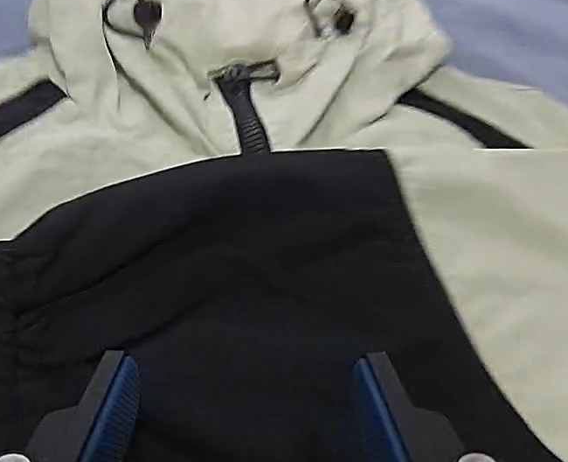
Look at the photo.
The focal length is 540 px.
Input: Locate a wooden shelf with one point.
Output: Not found.
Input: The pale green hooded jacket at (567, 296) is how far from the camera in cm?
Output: 24.4cm.
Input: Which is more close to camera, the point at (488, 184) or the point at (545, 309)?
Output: The point at (545, 309).
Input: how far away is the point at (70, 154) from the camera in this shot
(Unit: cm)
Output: 24.7cm.
